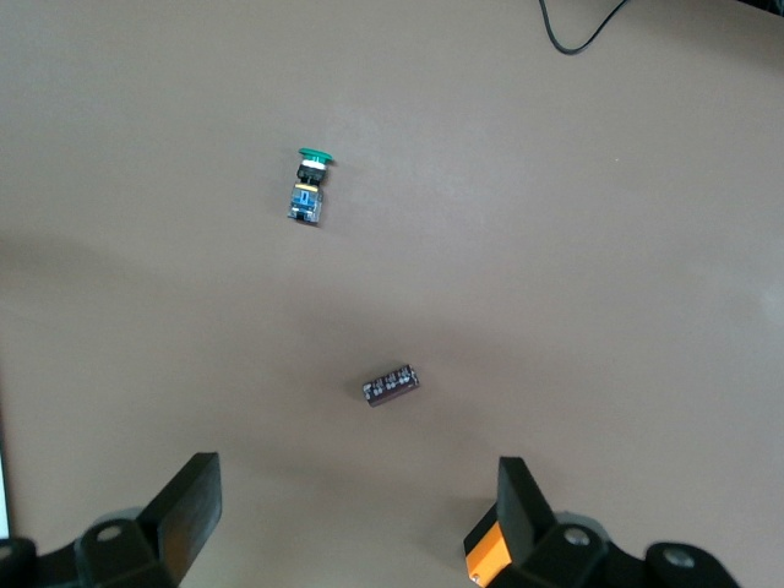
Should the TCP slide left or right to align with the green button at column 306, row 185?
left
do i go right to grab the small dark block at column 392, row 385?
yes
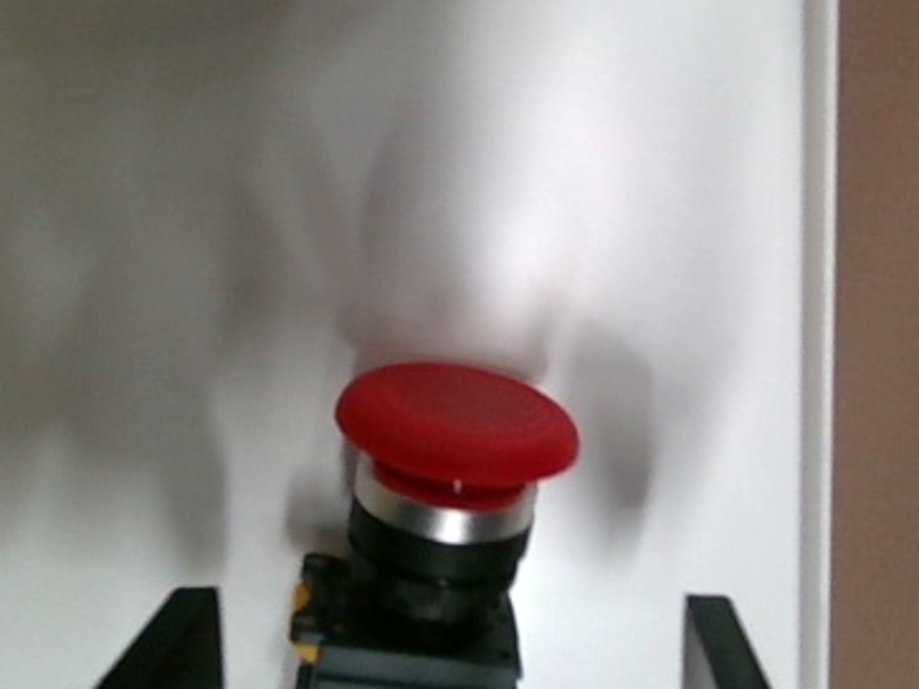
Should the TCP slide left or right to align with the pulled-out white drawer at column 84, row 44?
left
